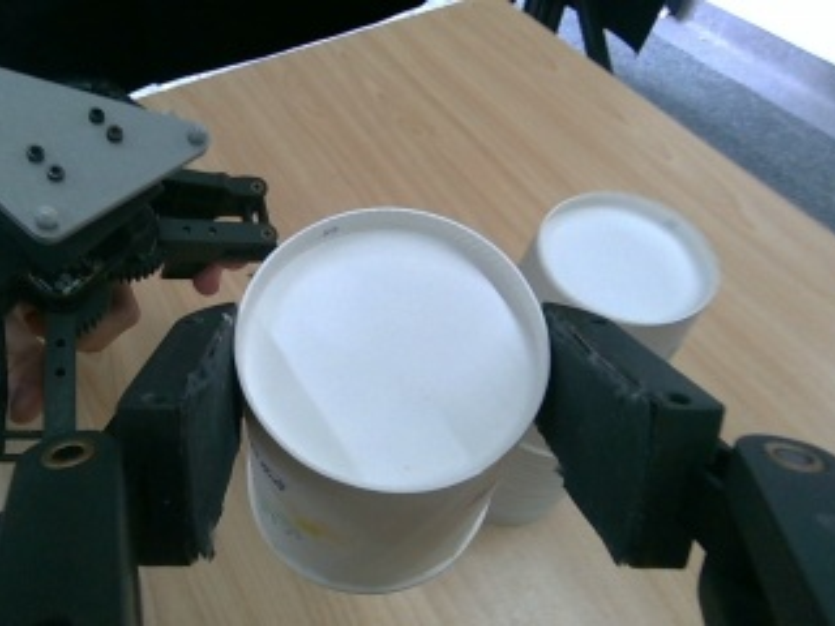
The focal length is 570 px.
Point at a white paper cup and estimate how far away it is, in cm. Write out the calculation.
Pixel: (395, 350)
Endpoints: (249, 400), (538, 400)
Span in the image = 538 - 249 = 289 px
True span ≈ 4.4 cm
Distance from the camera = focal length * true span / span in the image = 570 * 4.4 / 289 = 8.7 cm
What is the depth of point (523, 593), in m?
0.281
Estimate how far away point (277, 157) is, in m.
0.468
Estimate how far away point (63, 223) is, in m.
0.155
